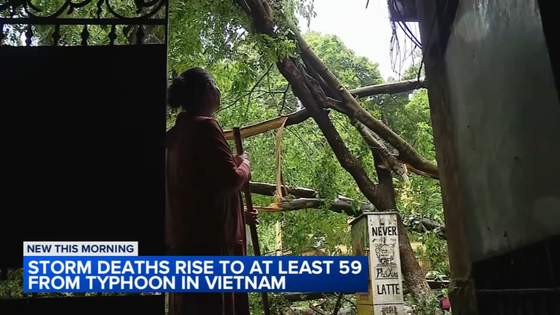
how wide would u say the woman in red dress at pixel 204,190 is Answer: 43.9 cm.
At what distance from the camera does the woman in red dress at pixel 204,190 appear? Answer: 396.4 cm.
